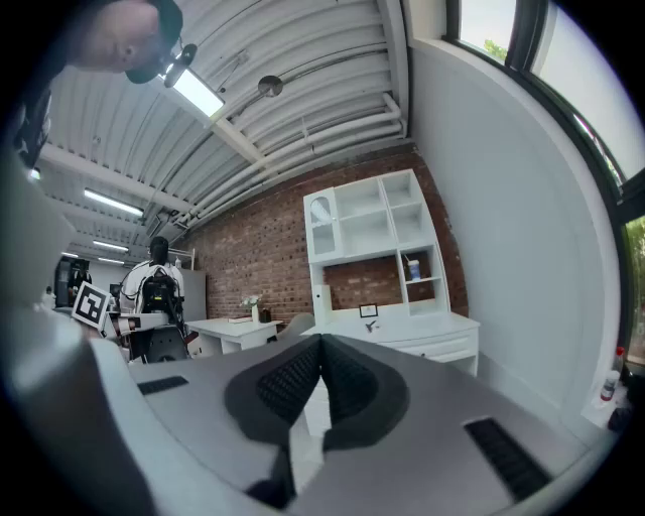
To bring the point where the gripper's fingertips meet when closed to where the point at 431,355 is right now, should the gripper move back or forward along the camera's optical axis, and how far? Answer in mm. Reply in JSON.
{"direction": "forward", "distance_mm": 457}

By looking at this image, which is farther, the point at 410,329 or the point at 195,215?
the point at 195,215

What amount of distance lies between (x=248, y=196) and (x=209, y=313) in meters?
2.026

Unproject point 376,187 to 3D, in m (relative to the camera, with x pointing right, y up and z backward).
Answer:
(0.477, 0.660, -1.304)

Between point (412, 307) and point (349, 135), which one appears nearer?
point (412, 307)

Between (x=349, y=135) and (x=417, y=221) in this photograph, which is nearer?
(x=417, y=221)

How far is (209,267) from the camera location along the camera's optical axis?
2222 mm

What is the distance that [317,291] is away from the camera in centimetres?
117.9

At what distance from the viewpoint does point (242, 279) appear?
190.6cm

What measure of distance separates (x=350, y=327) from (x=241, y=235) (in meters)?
1.943

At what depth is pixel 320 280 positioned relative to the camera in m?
1.400

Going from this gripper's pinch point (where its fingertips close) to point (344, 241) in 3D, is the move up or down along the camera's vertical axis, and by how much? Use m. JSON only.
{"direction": "up", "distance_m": 0.195}

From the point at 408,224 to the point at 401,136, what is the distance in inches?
42.47

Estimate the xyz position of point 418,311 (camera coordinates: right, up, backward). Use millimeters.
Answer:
(704, -403, -1006)

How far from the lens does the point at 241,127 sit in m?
1.358

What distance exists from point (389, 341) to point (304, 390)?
0.703m

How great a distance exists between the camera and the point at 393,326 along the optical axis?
2.811 ft

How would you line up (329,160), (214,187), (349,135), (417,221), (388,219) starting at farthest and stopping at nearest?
(214,187) → (329,160) → (349,135) → (417,221) → (388,219)

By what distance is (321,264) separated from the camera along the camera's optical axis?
1355mm

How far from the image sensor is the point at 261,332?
4.199 feet

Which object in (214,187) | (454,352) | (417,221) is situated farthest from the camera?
(214,187)

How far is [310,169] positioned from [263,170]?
63.6cm

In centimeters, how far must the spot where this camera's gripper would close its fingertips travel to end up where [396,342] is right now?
71.7

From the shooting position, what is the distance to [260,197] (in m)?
2.066

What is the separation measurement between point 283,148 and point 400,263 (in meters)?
1.683

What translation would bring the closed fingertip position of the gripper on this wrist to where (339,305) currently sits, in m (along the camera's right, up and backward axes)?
(0.141, -0.408, -1.325)

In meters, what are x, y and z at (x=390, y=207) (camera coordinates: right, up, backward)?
(0.515, 0.407, -1.113)
